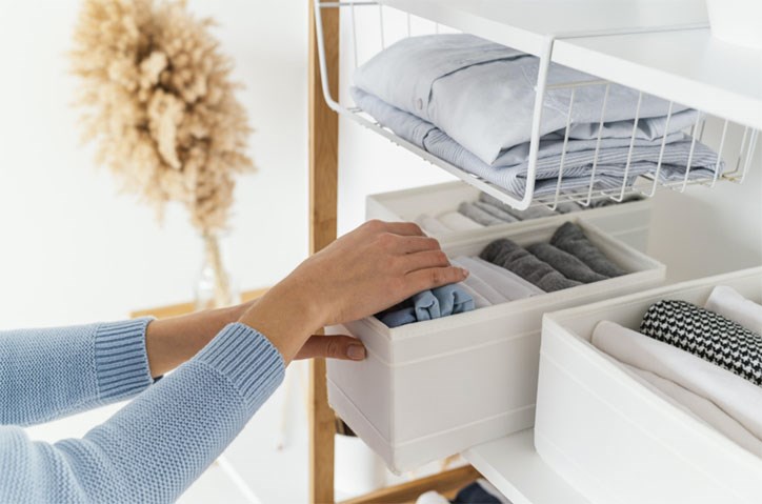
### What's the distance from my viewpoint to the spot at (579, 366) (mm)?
1124 millimetres

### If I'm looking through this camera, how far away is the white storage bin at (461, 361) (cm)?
119.6 centimetres

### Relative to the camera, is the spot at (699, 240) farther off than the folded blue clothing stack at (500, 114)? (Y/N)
Y

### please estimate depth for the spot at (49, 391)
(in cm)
123.2 centimetres

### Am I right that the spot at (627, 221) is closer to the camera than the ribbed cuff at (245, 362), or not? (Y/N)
N

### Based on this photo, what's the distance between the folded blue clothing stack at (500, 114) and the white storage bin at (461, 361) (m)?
0.231 metres

